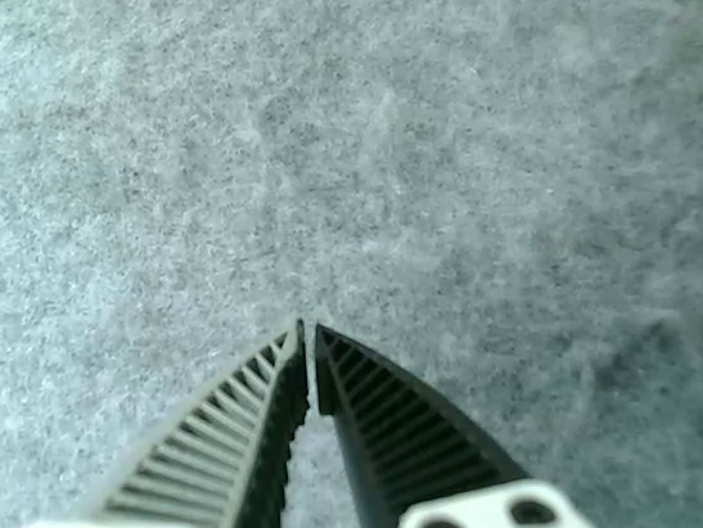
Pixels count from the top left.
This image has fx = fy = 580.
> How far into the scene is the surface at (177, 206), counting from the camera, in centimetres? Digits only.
16.3
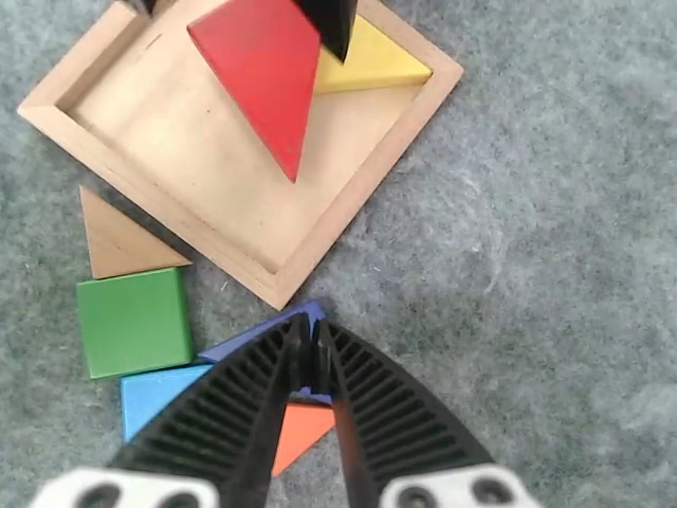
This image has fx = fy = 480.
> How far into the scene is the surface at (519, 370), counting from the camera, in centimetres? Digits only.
19.8
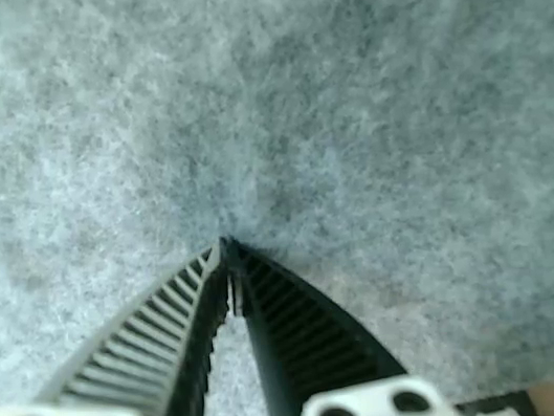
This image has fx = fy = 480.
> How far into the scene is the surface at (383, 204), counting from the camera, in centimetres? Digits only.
13.1
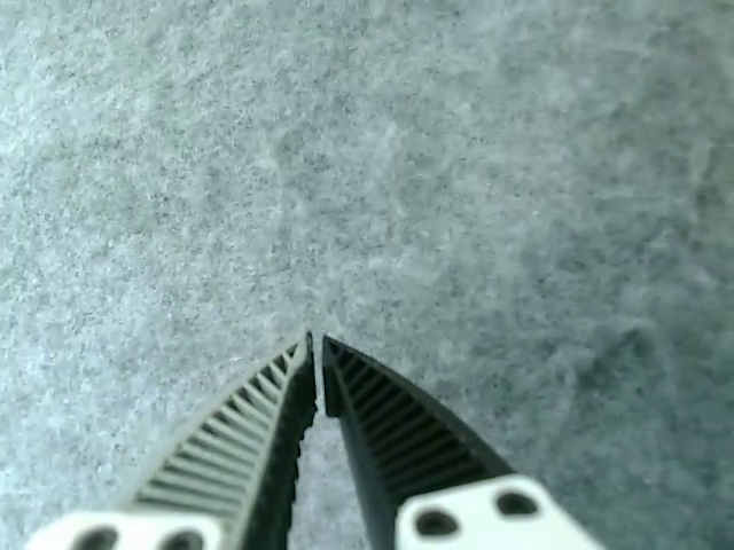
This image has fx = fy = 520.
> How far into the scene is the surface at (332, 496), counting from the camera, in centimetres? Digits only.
14.6
